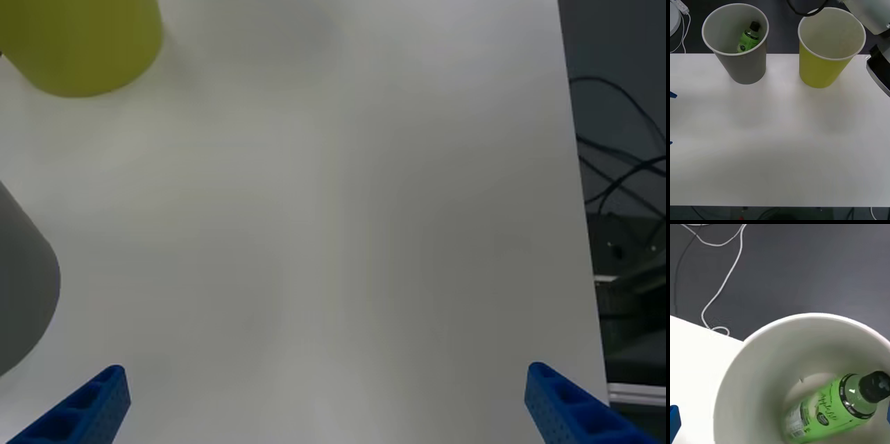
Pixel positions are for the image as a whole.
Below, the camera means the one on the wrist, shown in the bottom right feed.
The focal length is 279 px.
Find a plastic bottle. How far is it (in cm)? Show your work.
Position in the image: (830, 410)
Edges: (827, 382), (849, 429)
Size in the image = sqrt((849 - 827)^2 + (429 - 382)^2) = 52 px
Actual size: about 6.1 cm
Distance = focal length * actual size / size in the image = 279 * 6.1 / 52 = 32.7 cm
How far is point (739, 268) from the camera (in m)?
1.44
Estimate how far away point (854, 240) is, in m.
1.38
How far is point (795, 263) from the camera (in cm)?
139.3
